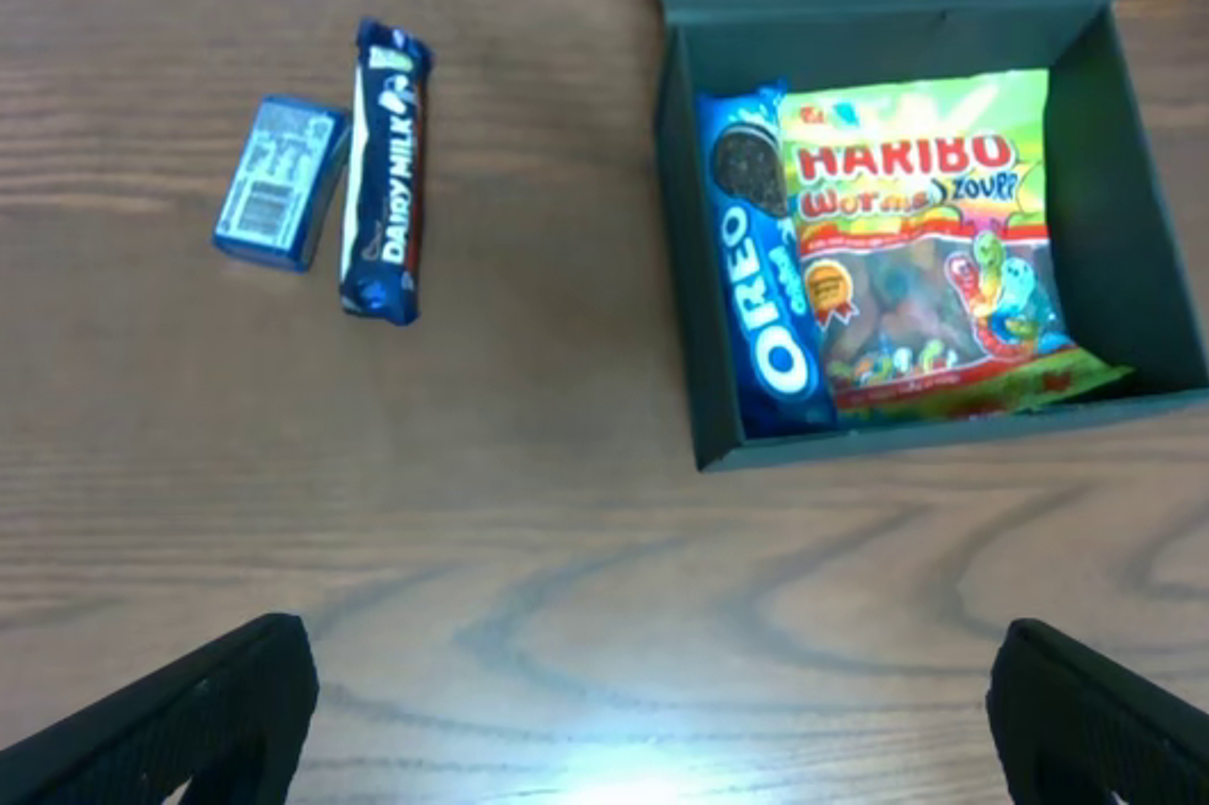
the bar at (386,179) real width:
34 mm
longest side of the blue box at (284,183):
80 mm
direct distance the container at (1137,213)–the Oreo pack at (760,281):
166 mm
